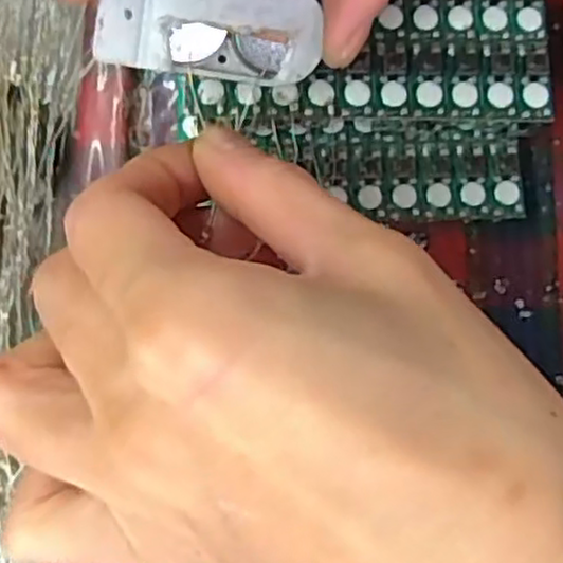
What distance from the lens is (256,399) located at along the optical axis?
0.385 feet

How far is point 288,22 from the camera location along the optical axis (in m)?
0.17

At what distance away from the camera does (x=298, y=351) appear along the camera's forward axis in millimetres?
117

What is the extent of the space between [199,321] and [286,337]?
0.044 ft

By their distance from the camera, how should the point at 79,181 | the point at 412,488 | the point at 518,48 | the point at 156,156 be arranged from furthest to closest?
the point at 79,181 → the point at 518,48 → the point at 156,156 → the point at 412,488

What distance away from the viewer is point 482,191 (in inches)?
8.15

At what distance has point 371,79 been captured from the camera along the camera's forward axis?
7.67 inches

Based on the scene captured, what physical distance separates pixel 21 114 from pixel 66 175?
2.1cm

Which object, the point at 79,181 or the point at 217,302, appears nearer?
the point at 217,302

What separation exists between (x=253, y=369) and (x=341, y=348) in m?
0.01

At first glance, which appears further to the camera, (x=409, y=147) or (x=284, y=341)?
(x=409, y=147)

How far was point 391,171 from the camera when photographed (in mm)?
207

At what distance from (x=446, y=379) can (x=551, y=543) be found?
28 mm

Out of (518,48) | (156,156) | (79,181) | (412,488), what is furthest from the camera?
(79,181)

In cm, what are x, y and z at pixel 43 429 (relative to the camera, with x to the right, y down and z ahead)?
(-4.3, 2.6, 14.7)

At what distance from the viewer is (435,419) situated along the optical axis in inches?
4.71

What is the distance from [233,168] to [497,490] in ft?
0.27

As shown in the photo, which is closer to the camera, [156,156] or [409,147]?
[156,156]

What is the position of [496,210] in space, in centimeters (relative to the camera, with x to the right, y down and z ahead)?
(5.9, -2.0, 20.6)

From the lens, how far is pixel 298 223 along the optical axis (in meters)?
0.15

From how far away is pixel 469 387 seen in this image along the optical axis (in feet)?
0.40

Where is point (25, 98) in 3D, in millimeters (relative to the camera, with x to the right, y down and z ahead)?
(-72, -52, 215)

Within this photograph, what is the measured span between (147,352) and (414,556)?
0.167 ft
